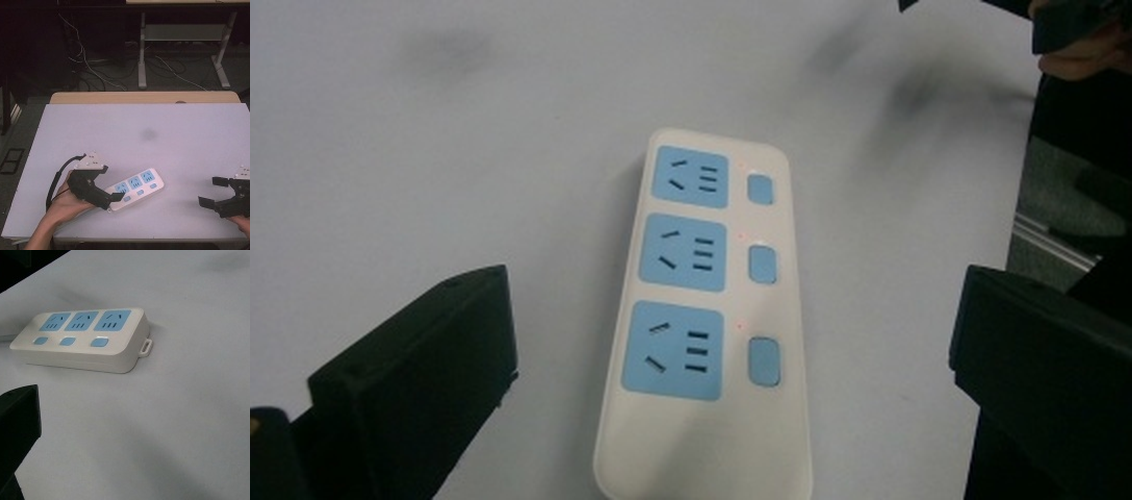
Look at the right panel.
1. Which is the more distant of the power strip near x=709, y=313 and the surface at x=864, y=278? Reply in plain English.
Of the power strip near x=709, y=313 and the surface at x=864, y=278, the one farther from the camera is the surface at x=864, y=278.
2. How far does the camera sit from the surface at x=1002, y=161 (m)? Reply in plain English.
From the viewpoint of this photo, the surface at x=1002, y=161 is 0.295m away.
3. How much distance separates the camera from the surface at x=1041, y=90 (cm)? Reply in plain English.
The surface at x=1041, y=90 lies at roughly 35.5cm from the camera.
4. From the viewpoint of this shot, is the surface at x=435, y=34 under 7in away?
nope
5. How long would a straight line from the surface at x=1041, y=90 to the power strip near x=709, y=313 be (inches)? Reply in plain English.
Taking depth into account, the surface at x=1041, y=90 and the power strip near x=709, y=313 are 14.3in apart.
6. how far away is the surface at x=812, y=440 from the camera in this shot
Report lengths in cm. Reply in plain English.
Looking through the camera, the surface at x=812, y=440 is about 17.5cm away.
